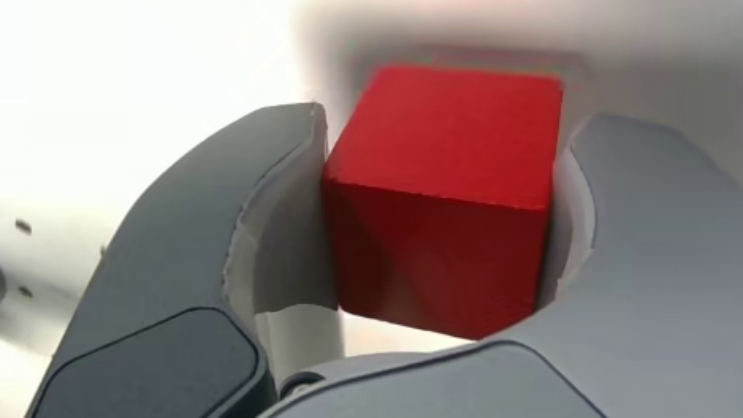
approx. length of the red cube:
2.1 inches.
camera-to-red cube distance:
3.9 inches.
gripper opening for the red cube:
1.5 inches.
